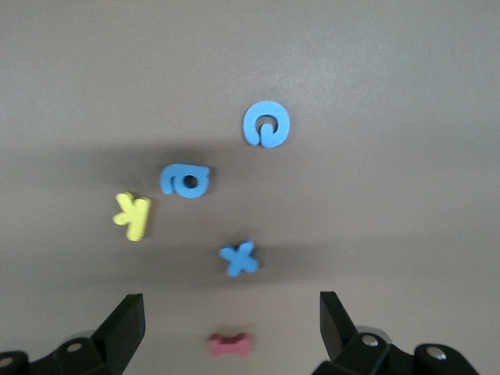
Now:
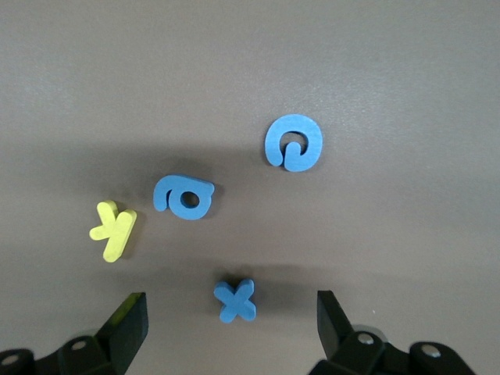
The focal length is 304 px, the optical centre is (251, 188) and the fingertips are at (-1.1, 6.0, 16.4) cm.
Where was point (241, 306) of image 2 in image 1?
[244, 261]
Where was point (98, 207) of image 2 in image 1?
[117, 197]
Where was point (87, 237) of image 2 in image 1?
[112, 223]
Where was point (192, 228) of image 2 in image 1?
[196, 204]
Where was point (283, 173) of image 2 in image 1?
[262, 149]
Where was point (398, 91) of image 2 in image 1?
[345, 69]
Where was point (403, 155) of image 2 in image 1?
[356, 121]
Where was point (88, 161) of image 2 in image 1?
[103, 161]
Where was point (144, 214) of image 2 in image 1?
[156, 198]
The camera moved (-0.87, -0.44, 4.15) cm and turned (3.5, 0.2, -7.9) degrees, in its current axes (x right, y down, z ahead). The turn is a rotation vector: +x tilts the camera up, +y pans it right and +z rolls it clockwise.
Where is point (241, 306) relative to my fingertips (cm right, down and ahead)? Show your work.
In image 1: (244, 261)
Lens distortion: small
Corrected for the turn = (244, 261) rotated by (-3.5, -0.2, 7.9) degrees = (231, 279)
Disparity in y = 279 - 306 = -27 px
Pixels from centre = 279 - 188 = 91 px
Depth = (focal length * move down - pixels from centre * move ahead) / disparity = (304 * (-0.44) - 91 * 4.15) / (-27) = (-133.76 - 377.65) / (-27) = -511.41 / (-27) = 18.9 cm
Right of the camera = (x - centre x) * depth / focal length = (241 - 251) * 18.9 / 304 = -0.6 cm
Down from the camera = (y - centre y) * depth / focal length = (306 - 188) * 18.9 / 304 = 7.3 cm
From the fingertips = (right, down, depth) - fingertips = (-0.6, 7.3, 18.9) - (-1.1, 6.0, 16.4) = (0.5, 1.3, 2.5) cm
Would closing now pinch that exact spot? no
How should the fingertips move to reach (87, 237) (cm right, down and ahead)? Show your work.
In image 1: (112, 223)
Lens distortion: small
Corrected for the turn = (112, 223) rotated by (-3.5, -0.2, 7.9) degrees = (105, 222)
Disparity in x = 105 - 87 = 18 px
Pixels from centre = 105 - 251 = -146 px
Depth = (focal length * move right - pixels from centre * move ahead) / disparity = (304 * (-0.87) - (-146) * 4.15) / 18 = (-264.48 - (-605.9)) / 18 = 341.42 / 18 = 19.0 cm
Right of the camera ~ -10.4 cm
Down from the camera ~ 3.1 cm
From the fingertips = (right, down, depth) - fingertips = (-10.4, 3.1, 19.0) - (-1.1, 6.0, 16.4) = (-9.3, -2.9, 2.6) cm
Would closing now pinch that exact spot? no
